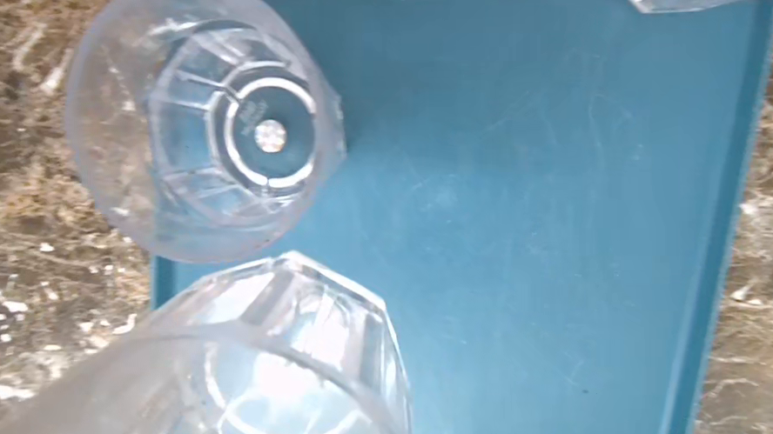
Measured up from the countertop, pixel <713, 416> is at 0.0 cm.
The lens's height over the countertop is 28.7 cm.
